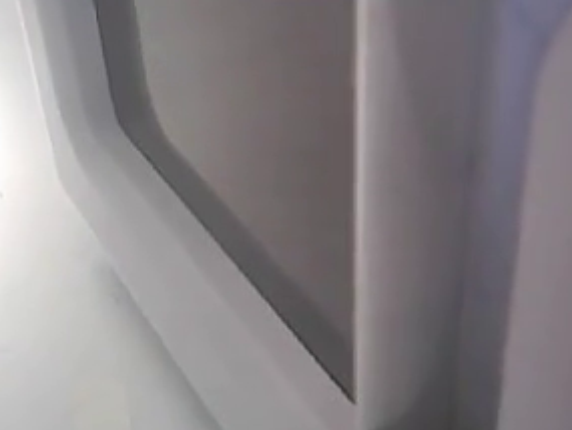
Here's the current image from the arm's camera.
How far from the camera would you say the surface at <125, 346> is? (Unit: centimeters) Return JSON. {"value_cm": 35.6}
Tell me the distance between the camera and the surface at <175, 382>. (Unit: centimeters) Return JSON. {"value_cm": 33.8}
How far apart, point to point, are the surface at <69, 398> and the surface at <91, 388>? (Unit: centimeters) Return JSON. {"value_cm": 0.8}
Distance, the surface at <125, 346> to the surface at <386, 378>? (Unit: centimeters) Return JSON. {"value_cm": 26.6}
Give me the depth of the surface at <69, 398>. (Unit: centimeters) Return JSON. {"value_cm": 33.5}
